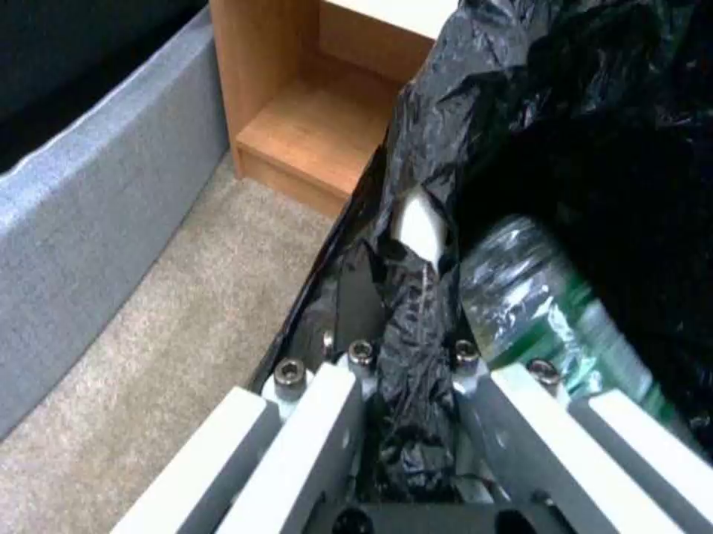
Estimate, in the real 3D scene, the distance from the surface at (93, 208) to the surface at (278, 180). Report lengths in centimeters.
28 centimetres.
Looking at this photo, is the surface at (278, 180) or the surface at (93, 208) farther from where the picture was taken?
The surface at (278, 180).
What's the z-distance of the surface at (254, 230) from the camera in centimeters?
61 centimetres.
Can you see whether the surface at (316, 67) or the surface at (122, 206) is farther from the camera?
The surface at (316, 67).
